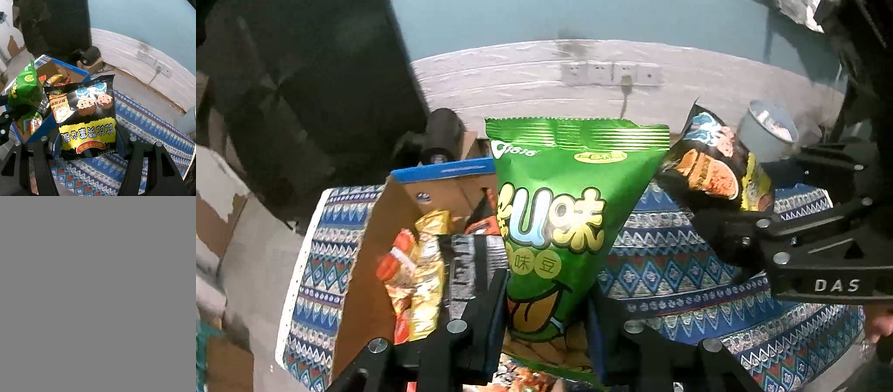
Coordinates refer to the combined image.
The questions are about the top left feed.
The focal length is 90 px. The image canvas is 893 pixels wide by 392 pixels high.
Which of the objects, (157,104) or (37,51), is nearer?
(37,51)

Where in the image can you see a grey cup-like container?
[195,117]

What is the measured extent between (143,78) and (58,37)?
33.03 inches

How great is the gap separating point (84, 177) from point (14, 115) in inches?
10.74

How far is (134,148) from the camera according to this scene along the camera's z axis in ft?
0.210

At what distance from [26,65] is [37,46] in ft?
3.204

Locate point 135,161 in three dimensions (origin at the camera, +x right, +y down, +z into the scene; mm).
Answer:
(28, 45, 51)

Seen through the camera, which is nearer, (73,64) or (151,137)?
(151,137)

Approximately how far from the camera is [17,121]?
0.104 metres

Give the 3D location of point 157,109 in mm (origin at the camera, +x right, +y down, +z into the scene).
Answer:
(557, 105, 737)

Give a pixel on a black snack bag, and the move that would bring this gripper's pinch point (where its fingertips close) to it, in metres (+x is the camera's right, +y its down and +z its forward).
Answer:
[86, 111], offset (0.001, -0.022, -0.039)

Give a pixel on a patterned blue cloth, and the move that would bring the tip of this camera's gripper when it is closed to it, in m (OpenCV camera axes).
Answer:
(145, 125), offset (0.193, 0.066, 0.180)

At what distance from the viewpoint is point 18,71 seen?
1.112m

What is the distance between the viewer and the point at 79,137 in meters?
0.087

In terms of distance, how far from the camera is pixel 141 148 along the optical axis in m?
0.064

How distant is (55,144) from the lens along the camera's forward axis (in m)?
0.069

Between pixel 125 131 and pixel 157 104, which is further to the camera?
pixel 157 104

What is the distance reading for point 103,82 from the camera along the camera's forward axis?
104 mm

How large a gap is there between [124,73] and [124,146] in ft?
3.098

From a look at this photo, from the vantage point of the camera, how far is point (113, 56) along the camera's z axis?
0.870 metres
